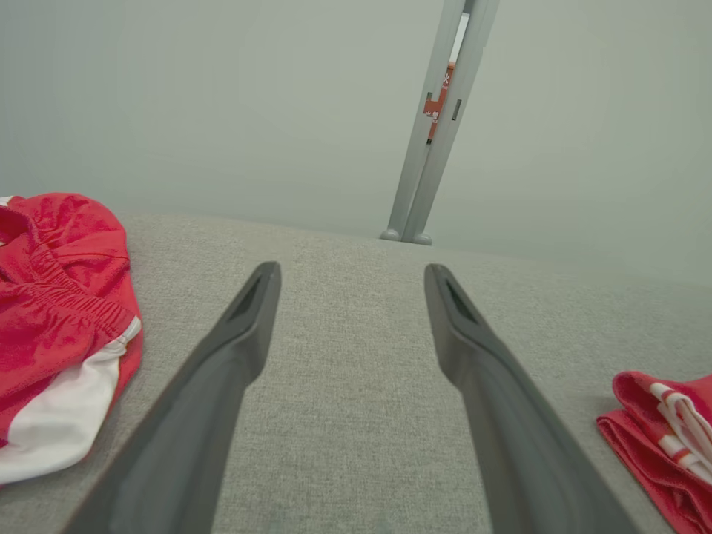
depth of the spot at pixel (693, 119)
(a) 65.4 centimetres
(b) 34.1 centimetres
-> a
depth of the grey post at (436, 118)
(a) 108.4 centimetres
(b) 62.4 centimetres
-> b
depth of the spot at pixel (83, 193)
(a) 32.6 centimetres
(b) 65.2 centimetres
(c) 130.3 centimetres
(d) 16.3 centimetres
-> b
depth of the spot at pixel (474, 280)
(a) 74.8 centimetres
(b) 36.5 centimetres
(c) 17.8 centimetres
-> b
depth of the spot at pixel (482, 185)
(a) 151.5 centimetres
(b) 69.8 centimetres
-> b
